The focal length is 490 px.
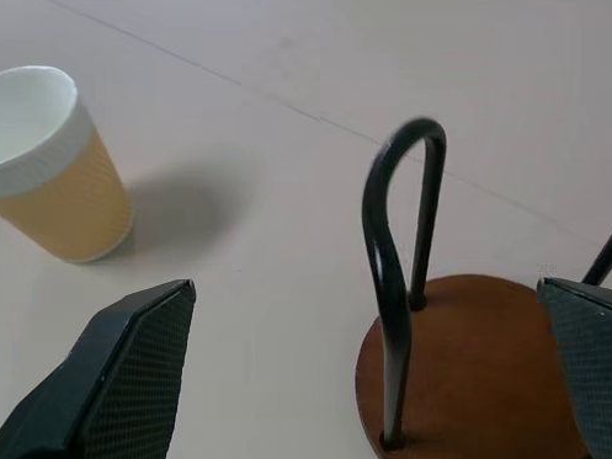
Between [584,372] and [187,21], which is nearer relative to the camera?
[584,372]

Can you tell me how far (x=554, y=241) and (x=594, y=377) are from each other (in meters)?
0.182

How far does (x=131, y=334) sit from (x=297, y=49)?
13.74 inches

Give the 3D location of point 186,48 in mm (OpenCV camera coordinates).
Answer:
(-97, -147, 401)

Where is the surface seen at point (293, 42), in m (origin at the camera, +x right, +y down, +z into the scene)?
(-0.010, -0.149, 0.390)

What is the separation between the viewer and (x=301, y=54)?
0.378 metres

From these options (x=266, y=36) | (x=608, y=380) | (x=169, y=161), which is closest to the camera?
(x=608, y=380)

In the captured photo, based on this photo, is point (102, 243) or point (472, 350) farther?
point (102, 243)

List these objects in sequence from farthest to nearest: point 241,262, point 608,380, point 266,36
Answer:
point 266,36 > point 241,262 > point 608,380

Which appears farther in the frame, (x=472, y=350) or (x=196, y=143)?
(x=196, y=143)

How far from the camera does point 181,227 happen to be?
285mm

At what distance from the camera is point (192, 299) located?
0.103 metres

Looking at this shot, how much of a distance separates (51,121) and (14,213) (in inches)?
2.20

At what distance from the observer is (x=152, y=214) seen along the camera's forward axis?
11.51 inches

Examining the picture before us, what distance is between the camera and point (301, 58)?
1.233 ft

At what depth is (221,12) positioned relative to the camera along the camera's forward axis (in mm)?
430

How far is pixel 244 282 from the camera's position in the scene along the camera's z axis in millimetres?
257

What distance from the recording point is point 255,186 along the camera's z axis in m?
0.299

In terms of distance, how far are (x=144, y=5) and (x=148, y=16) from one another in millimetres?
23

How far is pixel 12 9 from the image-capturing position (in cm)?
48.4

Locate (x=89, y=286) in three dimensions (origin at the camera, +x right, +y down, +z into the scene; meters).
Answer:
(-0.119, 0.031, 0.267)

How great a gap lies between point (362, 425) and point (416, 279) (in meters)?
0.067

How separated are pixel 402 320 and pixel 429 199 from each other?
0.075m
